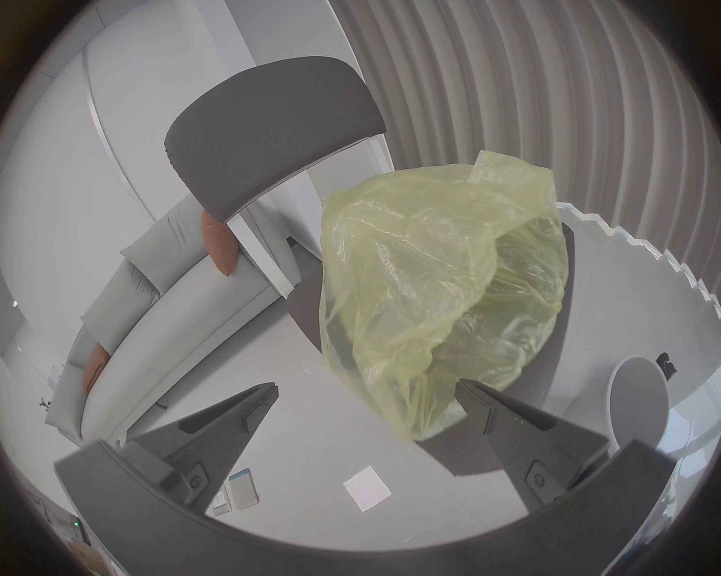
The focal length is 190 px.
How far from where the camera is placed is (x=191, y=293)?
73.0 centimetres

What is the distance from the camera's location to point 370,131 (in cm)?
34.1

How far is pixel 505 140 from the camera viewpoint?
2.955 feet

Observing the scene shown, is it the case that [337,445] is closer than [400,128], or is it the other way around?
[337,445]

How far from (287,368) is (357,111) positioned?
0.910 metres

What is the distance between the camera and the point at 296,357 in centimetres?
80.9

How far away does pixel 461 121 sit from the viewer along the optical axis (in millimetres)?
1024

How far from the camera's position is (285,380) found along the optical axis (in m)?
0.741

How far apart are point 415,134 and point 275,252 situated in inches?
62.40

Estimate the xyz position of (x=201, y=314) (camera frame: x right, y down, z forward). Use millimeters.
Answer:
(-746, 124, 737)

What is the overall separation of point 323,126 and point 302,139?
0.049 metres

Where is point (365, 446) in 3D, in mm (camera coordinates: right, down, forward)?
(11, 477, 484)

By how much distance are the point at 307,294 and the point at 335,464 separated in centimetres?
54.1

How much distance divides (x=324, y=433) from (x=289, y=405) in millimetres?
192

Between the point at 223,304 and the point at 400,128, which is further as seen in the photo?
the point at 400,128

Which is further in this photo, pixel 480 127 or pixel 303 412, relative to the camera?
pixel 480 127

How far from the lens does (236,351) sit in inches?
37.70

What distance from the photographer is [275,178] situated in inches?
11.36

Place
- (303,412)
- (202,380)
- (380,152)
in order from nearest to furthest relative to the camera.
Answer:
(380,152) → (303,412) → (202,380)

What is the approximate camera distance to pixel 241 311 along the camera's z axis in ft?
2.837

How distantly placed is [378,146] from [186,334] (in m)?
1.092

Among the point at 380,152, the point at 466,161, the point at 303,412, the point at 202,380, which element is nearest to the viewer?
the point at 380,152

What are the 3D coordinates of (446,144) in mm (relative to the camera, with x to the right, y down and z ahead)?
(682, -1159, 1265)
